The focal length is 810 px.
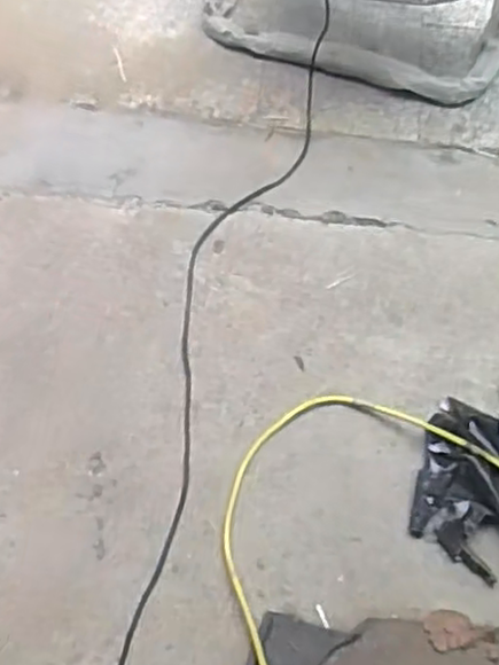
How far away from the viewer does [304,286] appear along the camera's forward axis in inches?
49.34

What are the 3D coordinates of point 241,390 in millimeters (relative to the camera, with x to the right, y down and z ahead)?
(-11, 82, 1187)

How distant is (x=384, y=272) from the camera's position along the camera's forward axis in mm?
1269

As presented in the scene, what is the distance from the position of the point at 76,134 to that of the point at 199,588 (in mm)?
805

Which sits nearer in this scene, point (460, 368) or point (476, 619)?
point (476, 619)

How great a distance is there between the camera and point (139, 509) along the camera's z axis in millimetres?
1117

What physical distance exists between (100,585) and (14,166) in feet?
2.307

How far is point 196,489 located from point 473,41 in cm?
102.9

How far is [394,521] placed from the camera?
43.79 inches

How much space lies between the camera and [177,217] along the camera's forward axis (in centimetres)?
130.7

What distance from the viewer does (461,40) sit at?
1.562 meters

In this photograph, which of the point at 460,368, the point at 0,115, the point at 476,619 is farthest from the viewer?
the point at 0,115

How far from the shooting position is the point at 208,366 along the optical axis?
120.0 centimetres

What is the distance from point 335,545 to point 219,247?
1.572ft

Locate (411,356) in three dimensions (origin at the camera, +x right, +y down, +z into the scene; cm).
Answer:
(24.0, 3.4, 121.2)

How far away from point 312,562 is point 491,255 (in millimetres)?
560

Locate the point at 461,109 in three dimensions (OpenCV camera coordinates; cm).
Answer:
(39.8, -41.9, 149.4)

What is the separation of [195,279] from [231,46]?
54.1 centimetres

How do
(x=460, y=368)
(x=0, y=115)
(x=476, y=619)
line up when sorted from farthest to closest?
(x=0, y=115) > (x=460, y=368) > (x=476, y=619)

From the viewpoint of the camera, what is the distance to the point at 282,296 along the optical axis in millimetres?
1247

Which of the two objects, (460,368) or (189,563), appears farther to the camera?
(460,368)

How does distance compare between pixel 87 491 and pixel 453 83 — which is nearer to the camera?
pixel 87 491

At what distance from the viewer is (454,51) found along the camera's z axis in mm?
1550
